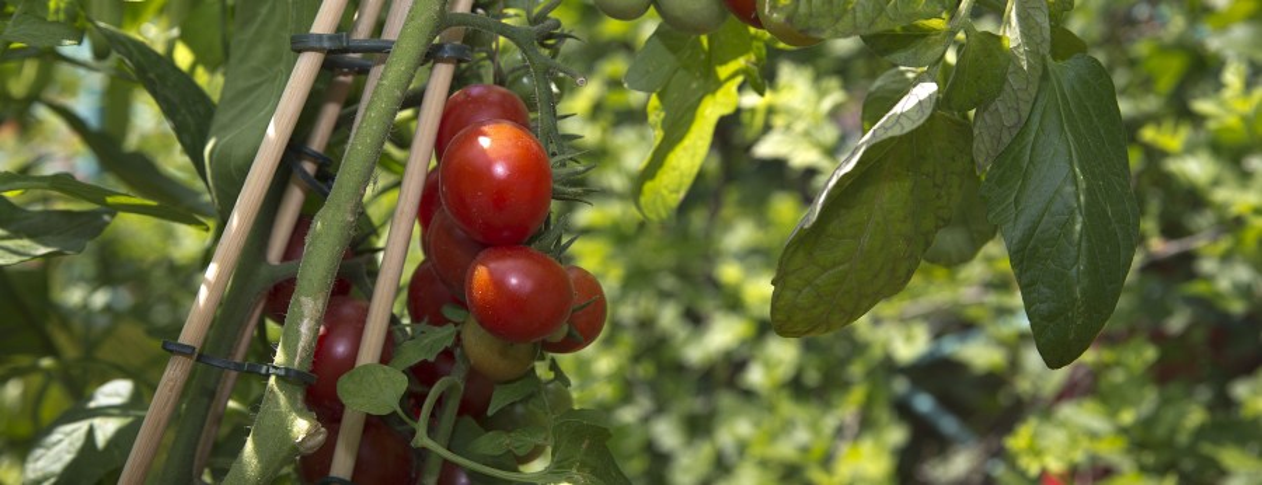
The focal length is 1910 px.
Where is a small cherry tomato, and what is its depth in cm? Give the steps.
Pixel: (518, 293)
Endpoints: (469, 274), (570, 311)
Size in the image = √((570 − 469)² + (311 − 274)²) = 108 px
Real size ≈ 2.9 cm
Depth = focal length × real size ÷ size in the image = 1910 × 2.9 ÷ 108 = 51.3 cm
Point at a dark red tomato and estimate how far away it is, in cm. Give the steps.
Pixel: (497, 182)
Endpoints: (483, 122), (511, 243)
Size in the image = √((511 − 483)² + (243 − 122)²) = 124 px
Real size ≈ 3.4 cm
Depth = focal length × real size ÷ size in the image = 1910 × 3.4 ÷ 124 = 52.4 cm
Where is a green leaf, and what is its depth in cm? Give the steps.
Pixel: (1066, 208)
Endpoints: (1063, 365), (1074, 56)
Size in the image = √((1074 − 1063)² + (365 − 56)²) = 309 px
Real size ≈ 8.2 cm
Depth = focal length × real size ÷ size in the image = 1910 × 8.2 ÷ 309 = 50.7 cm
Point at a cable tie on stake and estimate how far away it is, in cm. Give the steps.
Pixel: (239, 365)
Endpoints: (163, 346), (314, 380)
Size in the image = √((314 − 163)² + (380 − 346)²) = 155 px
Real size ≈ 4.1 cm
Depth = focal length × real size ÷ size in the image = 1910 × 4.1 ÷ 155 = 50.5 cm
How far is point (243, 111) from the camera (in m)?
0.573
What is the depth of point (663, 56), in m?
0.628
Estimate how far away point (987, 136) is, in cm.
50.9
